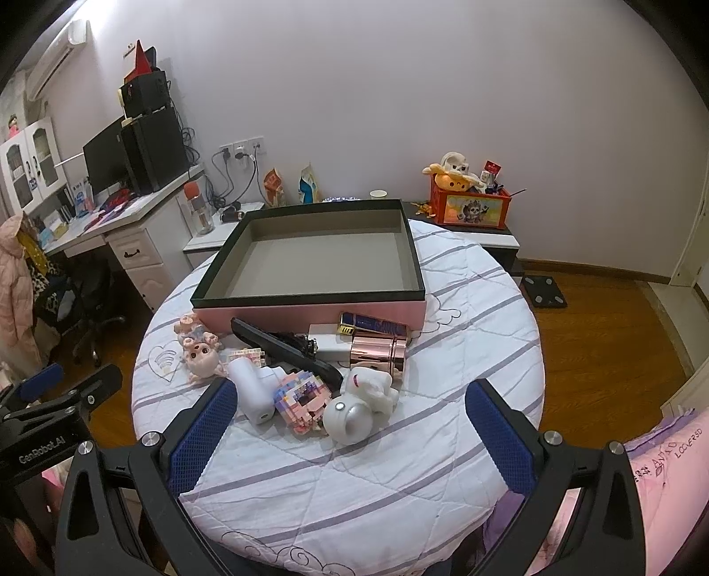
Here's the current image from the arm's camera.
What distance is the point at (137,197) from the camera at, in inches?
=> 37.0
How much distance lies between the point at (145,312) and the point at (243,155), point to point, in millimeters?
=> 1206
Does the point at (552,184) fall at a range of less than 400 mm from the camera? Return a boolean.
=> False
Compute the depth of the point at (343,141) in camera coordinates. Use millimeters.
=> 1081
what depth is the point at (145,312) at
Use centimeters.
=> 145.9
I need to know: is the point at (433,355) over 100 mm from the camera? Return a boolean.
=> True
